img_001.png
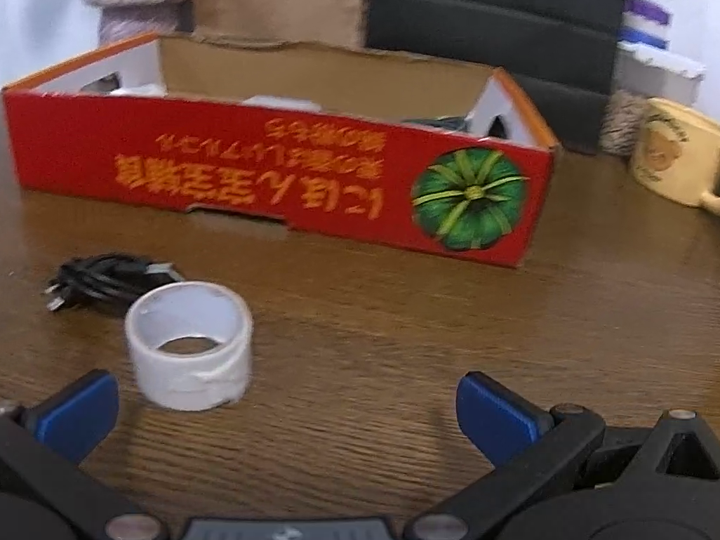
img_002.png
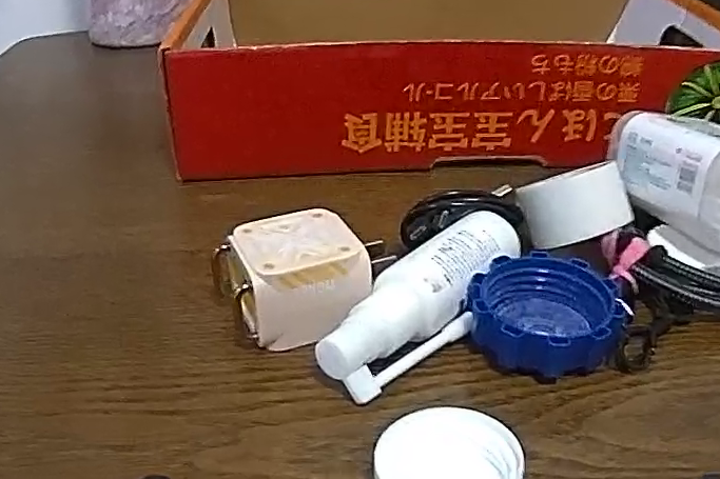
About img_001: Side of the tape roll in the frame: left.
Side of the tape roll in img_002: right.
